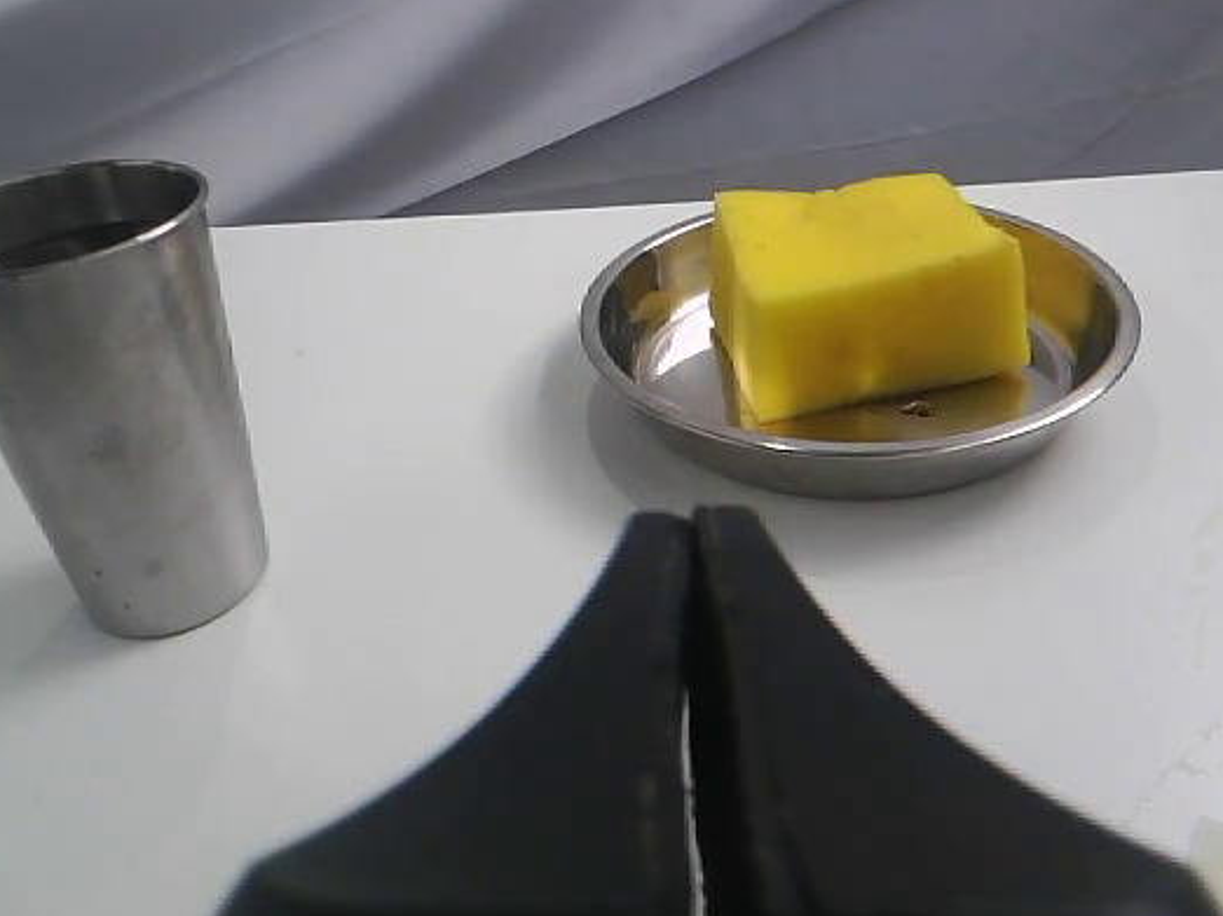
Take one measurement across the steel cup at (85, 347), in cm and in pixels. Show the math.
True size ≈ 15.7 cm
Opposite edges: (55, 169), (135, 638)
Size in the image = √((135 − 55)² + (638 − 169)²) = 476 px
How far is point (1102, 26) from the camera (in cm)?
108.4
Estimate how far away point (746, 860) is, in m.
0.07
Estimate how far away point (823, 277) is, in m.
0.45
